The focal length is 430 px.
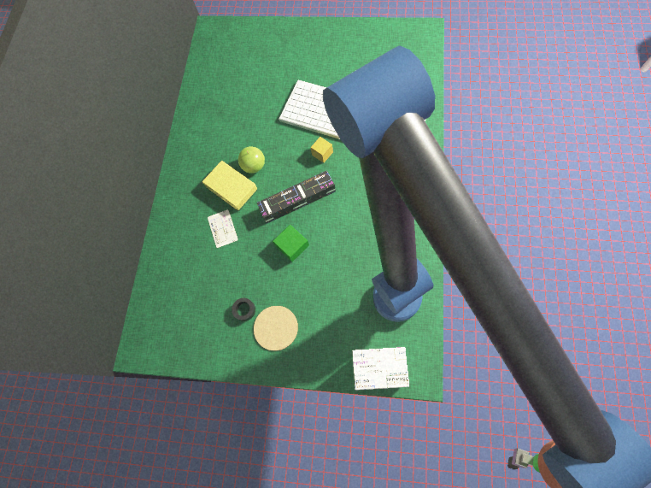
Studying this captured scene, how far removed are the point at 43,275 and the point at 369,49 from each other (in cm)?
95.1

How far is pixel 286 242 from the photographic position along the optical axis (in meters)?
0.973

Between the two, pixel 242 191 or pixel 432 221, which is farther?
pixel 242 191

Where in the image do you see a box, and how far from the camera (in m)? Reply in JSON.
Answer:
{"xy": [296, 196], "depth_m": 1.007}

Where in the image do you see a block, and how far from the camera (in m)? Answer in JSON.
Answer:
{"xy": [290, 243], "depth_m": 0.972}

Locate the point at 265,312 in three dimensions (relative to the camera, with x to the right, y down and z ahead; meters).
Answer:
(-0.135, 0.153, 0.958)

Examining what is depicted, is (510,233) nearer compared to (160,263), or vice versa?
(160,263)

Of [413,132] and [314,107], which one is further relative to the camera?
[314,107]

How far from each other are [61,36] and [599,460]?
992 mm

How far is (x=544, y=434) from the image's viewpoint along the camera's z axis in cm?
141.4

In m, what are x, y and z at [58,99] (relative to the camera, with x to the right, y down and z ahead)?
(-0.460, -0.249, 0.740)

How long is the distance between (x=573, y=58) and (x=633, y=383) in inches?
53.96

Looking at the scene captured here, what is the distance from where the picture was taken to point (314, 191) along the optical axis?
3.304 feet

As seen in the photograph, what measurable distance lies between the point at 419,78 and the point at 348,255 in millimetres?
609

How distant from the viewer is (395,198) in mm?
538

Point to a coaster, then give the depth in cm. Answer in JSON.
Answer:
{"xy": [275, 328], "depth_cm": 94.4}

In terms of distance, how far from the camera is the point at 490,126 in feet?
5.931

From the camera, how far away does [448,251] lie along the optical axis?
44.1cm

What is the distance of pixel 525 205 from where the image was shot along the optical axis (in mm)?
1680

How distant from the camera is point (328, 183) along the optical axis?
1.011 m
